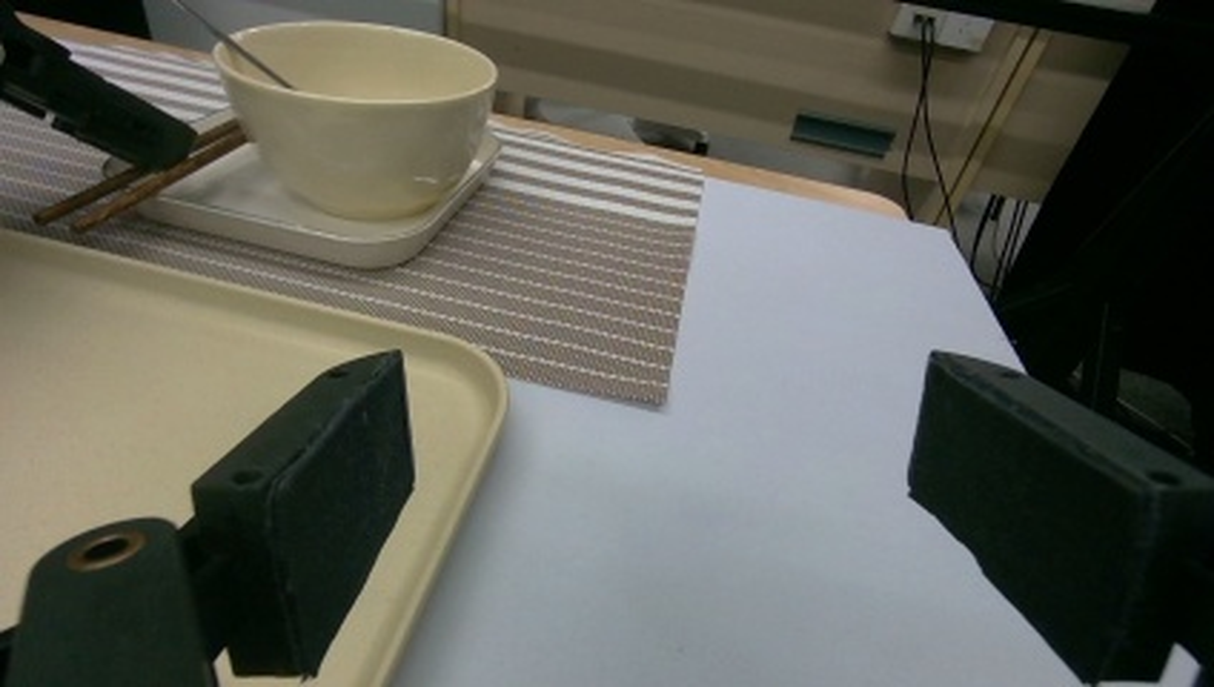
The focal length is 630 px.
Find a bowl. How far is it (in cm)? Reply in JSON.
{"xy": [365, 135], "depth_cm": 24.8}
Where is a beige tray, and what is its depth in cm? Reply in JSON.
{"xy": [153, 356], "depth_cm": 20.5}
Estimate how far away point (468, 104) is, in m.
0.26
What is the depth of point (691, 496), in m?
0.20
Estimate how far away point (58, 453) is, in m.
0.17
